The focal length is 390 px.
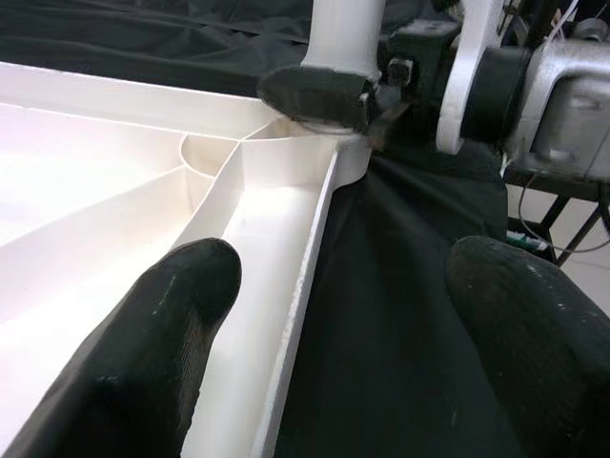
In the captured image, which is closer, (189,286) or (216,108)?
(189,286)

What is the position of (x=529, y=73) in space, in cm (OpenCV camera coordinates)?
(9.7, -6.8, 16.8)

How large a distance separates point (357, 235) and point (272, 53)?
33.3 cm

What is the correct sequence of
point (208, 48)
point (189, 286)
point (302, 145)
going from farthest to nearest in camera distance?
point (208, 48) → point (302, 145) → point (189, 286)

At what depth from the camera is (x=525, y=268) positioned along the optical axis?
7.5 cm

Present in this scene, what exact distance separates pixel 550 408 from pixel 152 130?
0.222 metres

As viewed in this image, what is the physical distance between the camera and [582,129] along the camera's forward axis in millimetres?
163

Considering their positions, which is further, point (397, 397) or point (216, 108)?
point (216, 108)

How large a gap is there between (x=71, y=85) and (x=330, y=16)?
167 millimetres

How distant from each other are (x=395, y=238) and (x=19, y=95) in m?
0.256

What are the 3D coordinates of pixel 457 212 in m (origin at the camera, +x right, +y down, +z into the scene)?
(0.099, -0.011, 0.254)

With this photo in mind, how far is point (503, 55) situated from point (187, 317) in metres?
0.181

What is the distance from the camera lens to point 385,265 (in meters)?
0.209

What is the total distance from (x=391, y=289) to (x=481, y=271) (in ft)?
0.372

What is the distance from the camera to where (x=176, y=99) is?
0.240 metres

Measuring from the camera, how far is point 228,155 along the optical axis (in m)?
0.221

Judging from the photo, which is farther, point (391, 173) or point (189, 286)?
point (391, 173)

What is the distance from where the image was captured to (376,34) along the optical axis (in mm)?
206

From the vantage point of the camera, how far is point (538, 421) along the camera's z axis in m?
0.065

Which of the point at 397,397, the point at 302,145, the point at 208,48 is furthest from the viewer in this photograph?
the point at 208,48

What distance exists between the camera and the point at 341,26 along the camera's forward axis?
7.97 inches

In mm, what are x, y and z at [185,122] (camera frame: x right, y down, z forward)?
(-79, -69, 250)

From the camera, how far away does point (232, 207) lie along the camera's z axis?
21.4 cm
